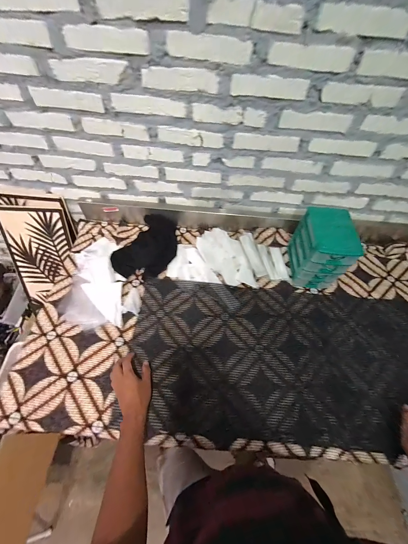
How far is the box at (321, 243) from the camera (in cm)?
77.6
